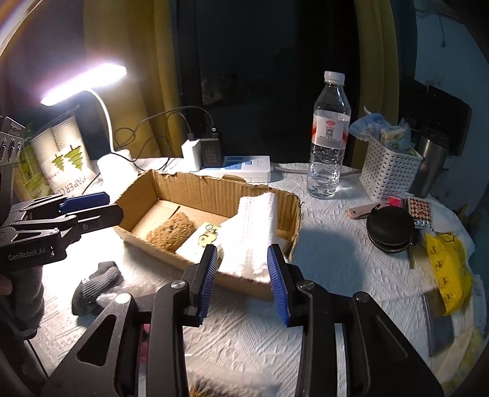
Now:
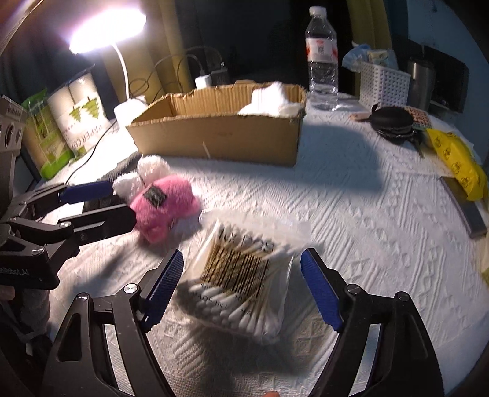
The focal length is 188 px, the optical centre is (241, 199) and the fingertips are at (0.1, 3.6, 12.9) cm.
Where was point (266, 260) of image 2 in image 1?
out of view
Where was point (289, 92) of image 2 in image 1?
[282, 200]
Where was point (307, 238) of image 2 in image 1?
[269, 378]
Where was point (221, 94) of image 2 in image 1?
[206, 185]
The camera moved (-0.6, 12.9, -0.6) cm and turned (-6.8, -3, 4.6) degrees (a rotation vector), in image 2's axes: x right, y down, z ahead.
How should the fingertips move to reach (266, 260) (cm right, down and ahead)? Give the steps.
Same point in image 1: out of view, so can't triangulate
Estimated depth ≈ 11.0 cm
Right of the camera = (x - centre x) * depth / focal length = (266 - 241) * 11.0 / 188 = 1.5 cm
Down from the camera = (y - centre y) * depth / focal length = (260 - 199) * 11.0 / 188 = 3.6 cm
Offset = (right, down, depth) - fingertips = (1.5, 3.6, 11.0) - (0.1, 3.6, 12.9) = (1.4, 0.0, -1.9) cm
Between the fingers? yes
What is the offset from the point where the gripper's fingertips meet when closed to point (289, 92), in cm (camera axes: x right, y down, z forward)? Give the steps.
Same point in image 1: (282, 200)
Lens distortion: too large to triangulate
Estimated depth ≈ 24.6 cm
Right of the camera ≈ 7.3 cm
Down from the camera ≈ -16.3 cm
Offset = (right, down, depth) - fingertips = (7.3, -16.3, 24.6) - (0.1, 3.6, 12.9) = (7.2, -19.9, 11.7) cm
Between the fingers? no
